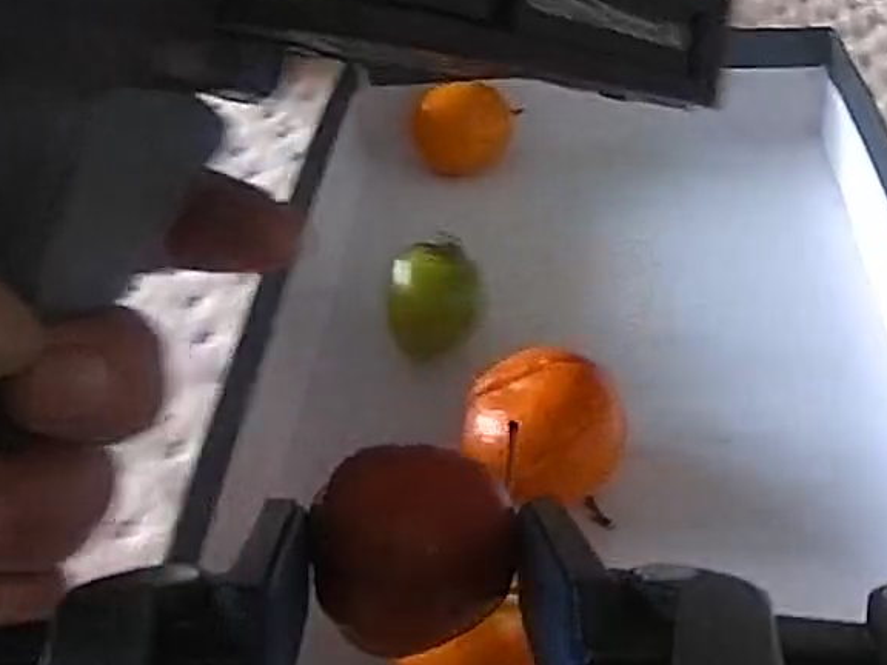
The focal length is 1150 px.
Input: Making a collage where they overlap and the real depth order is kept, which of the green fruit near (435, 297) or the dark red apple goes in front?
Output: the dark red apple
Input: Of the green fruit near (435, 297) and the dark red apple, is the green fruit near (435, 297) the one that isn't nearer the camera?
Output: yes
Input: If you slide a sheet of paper down over the printed photo from its top edge, which of the green fruit near (435, 297) or the dark red apple gets hidden first?
Output: the green fruit
Input: If you cropped rows off the top of the photo one at a time, which of the dark red apple or the green fruit near (435, 297) would disappear first?
Output: the green fruit
